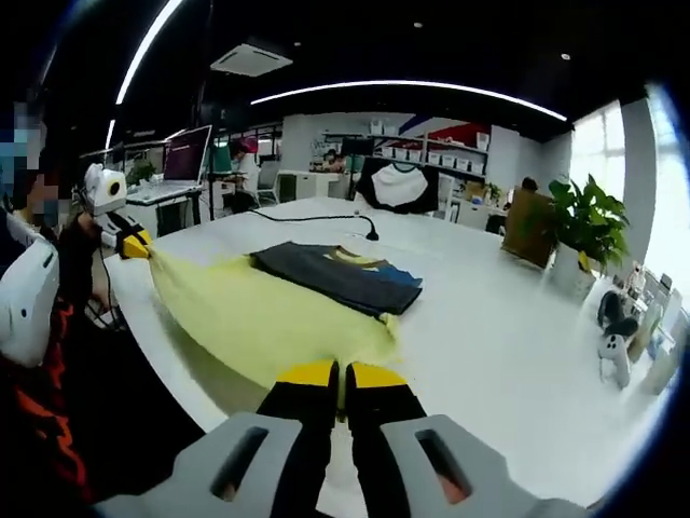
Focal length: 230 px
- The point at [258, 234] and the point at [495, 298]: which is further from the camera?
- The point at [258, 234] sits farther back.
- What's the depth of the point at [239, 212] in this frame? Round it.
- About 2.30 m.
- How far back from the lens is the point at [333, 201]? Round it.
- About 1.22 m from the camera.
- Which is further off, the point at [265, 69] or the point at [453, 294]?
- The point at [265, 69] is more distant.
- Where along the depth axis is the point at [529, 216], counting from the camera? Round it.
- 0.62 m from the camera.
